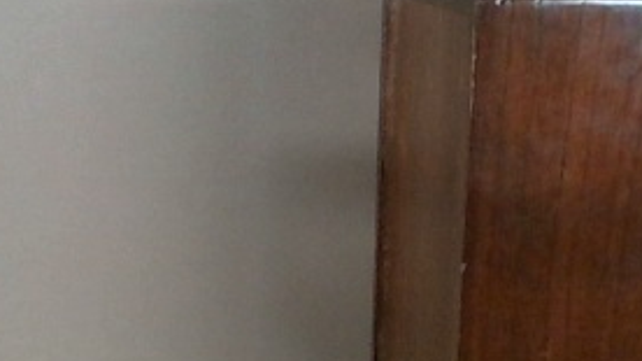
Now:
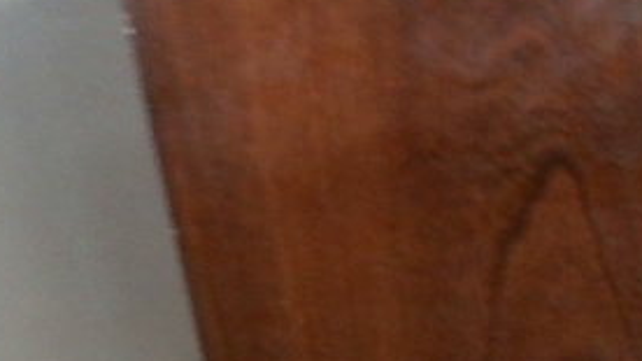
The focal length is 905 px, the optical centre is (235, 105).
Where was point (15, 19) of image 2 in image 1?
[243, 11]
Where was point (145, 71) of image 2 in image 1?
[478, 110]
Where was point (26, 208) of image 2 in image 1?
[208, 194]
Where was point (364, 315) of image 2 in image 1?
out of view
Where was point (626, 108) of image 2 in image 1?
out of view
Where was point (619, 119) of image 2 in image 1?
out of view
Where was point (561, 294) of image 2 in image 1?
out of view
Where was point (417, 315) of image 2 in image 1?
out of view
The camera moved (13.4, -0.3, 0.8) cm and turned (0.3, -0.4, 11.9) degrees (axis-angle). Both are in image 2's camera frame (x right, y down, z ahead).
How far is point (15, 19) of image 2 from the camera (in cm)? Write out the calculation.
In image 1: (243, 11)
Lens distortion: small
Without the rotation = (243, 11) rotated by (-0.3, 0.4, -11.9) degrees = (230, 15)
Shift in x = 230 − 15 = 215 px
Pixels from centre = 230 − 235 = -5 px
Depth = (focal length × move right − pixels from centre × move ahead) / shift = (905 × 13.4 − (-5) × 0.8) / 215 = (12127 − (-4)) / 215 = 12131 / 215 = 56.4 cm
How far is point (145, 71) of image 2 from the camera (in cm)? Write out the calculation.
In image 1: (478, 110)
Lens distortion: small
Without the rotation = (478, 110) rotated by (-0.3, 0.4, -11.9) degrees = (481, 64)
Shift in x = 481 − 145 = 336 px
Pixels from centre = 481 − 235 = 246 px
Depth = (focal length × move right − pixels from centre × move ahead) / shift = (905 × 13.4 − 246 × 0.8) / 336 = (12127 − 196.8) / 336 = 11930.2 / 336 = 35.5 cm
